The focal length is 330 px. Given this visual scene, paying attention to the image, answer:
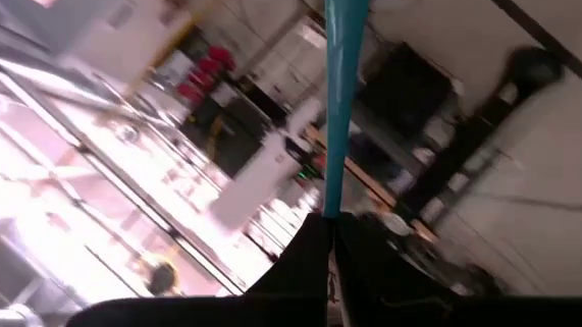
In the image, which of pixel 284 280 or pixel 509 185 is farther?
pixel 509 185

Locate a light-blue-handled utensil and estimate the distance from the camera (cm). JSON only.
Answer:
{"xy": [340, 97], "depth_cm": 8.8}

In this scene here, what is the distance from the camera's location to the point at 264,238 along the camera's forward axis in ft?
10.10

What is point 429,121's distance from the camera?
2.13 m

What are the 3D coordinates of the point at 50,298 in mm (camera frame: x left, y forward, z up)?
(1647, 2294, -930)

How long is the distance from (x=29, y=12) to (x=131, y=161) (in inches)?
78.26

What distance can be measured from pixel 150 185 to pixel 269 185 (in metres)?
1.20

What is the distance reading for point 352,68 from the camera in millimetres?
87

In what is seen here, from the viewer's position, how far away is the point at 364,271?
0.07m

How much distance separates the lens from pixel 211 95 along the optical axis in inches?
106.68

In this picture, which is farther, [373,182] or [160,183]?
[160,183]

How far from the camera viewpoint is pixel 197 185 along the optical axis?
3132mm

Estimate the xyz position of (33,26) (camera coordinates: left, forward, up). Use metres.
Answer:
(2.698, 3.587, 1.430)

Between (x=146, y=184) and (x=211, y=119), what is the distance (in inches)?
39.93

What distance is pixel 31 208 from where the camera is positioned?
2562 mm

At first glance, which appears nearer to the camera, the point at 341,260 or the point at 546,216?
the point at 341,260

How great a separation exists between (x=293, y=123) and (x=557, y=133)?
1.71 meters

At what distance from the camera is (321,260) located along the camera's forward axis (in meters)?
0.07
